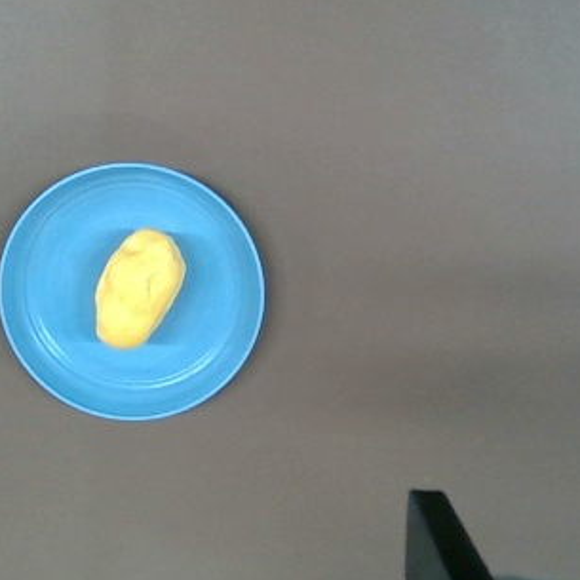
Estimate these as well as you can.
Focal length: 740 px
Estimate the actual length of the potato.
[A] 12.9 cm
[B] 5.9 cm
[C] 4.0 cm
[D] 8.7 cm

D

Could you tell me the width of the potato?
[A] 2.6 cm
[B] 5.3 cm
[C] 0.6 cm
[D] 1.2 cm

B

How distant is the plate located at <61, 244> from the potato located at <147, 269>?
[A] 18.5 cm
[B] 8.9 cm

B

